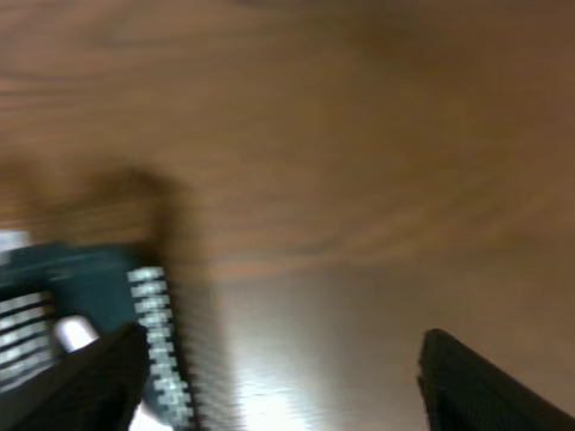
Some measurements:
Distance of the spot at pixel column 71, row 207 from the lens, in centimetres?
about 35.8 centimetres
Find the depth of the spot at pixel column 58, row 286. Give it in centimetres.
about 35.1 centimetres
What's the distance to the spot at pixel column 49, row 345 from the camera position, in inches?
about 13.0 inches
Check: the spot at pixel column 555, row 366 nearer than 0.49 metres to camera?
yes
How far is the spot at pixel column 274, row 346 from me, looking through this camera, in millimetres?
about 346 millimetres
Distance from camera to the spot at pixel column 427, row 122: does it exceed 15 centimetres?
yes
